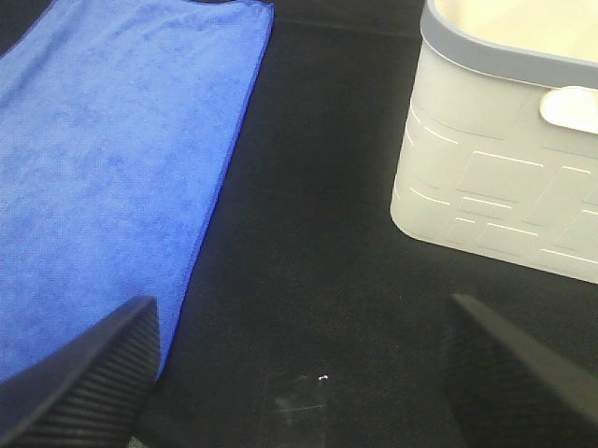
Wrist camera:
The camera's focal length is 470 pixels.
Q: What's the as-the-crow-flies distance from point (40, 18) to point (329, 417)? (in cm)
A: Approximately 63.3 cm.
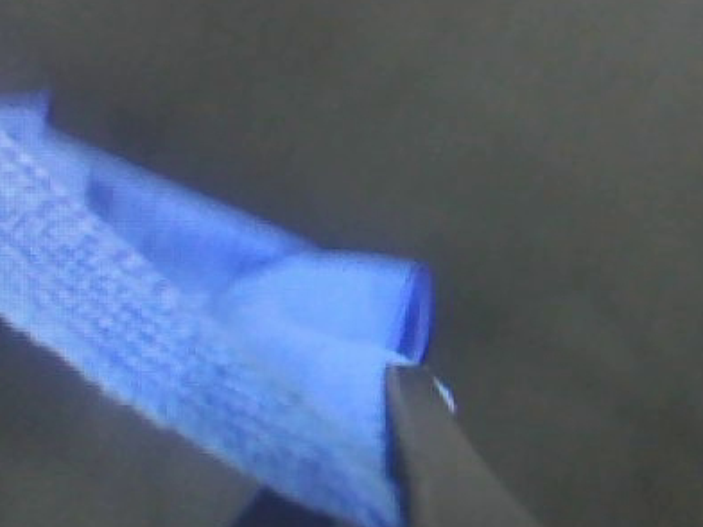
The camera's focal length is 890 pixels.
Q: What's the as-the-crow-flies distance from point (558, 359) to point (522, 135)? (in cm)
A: Approximately 15.6 cm.
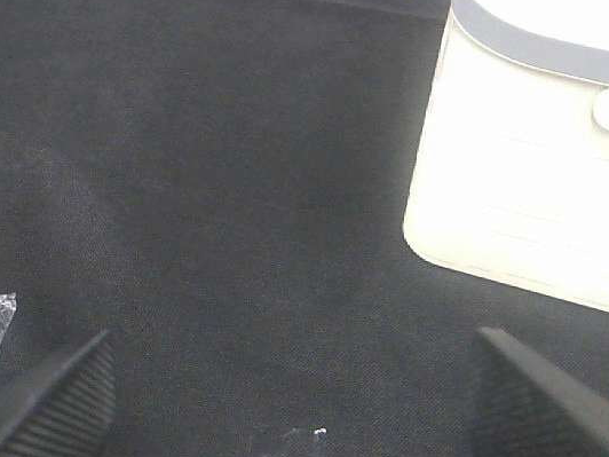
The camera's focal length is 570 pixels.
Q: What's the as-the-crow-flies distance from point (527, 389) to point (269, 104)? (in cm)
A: Approximately 47.6 cm.
